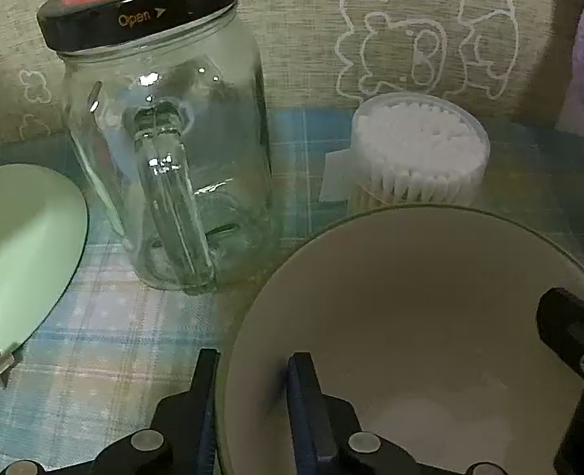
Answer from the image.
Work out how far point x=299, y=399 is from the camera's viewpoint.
About 93 millimeters from the camera.
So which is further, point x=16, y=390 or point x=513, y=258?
Probably point x=16, y=390.
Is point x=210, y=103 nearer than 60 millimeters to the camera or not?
no
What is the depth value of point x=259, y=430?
About 97 millimeters.
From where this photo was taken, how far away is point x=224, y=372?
Roughly 96 millimeters.
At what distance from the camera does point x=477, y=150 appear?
It's roughly 148 millimeters from the lens.
